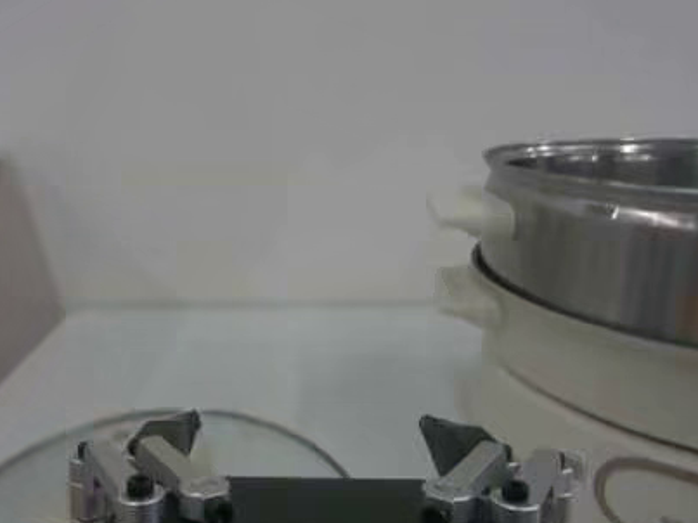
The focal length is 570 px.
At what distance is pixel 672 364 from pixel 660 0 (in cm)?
50.3

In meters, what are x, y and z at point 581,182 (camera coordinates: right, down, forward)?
(0.121, -0.041, 0.316)

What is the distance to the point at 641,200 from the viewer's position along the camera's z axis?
0.967ft

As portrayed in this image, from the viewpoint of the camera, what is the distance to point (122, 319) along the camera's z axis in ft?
2.199

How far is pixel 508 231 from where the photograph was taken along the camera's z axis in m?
0.357

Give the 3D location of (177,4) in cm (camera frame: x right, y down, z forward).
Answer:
(-18.8, -28.0, 61.3)

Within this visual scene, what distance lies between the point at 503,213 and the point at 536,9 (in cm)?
38.9

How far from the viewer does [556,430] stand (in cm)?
35.3

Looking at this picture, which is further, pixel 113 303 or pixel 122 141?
pixel 113 303

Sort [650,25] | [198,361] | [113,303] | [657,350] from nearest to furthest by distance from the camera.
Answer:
1. [657,350]
2. [198,361]
3. [650,25]
4. [113,303]

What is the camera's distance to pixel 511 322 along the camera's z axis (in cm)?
37.1

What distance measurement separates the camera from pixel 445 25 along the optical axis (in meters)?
0.641

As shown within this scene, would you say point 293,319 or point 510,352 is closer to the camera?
point 510,352

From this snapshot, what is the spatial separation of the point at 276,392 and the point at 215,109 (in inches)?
13.06

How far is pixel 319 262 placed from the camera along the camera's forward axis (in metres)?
0.710

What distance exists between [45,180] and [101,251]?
0.350 ft

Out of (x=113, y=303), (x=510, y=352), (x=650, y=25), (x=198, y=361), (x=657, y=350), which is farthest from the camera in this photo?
(x=113, y=303)

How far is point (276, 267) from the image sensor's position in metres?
0.708

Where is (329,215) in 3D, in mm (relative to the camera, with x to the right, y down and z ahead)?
(-25, -55, 694)

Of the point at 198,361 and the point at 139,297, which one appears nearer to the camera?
the point at 198,361

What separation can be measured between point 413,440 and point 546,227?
0.703ft

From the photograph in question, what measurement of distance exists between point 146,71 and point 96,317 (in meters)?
0.299

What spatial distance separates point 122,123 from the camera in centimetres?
64.6
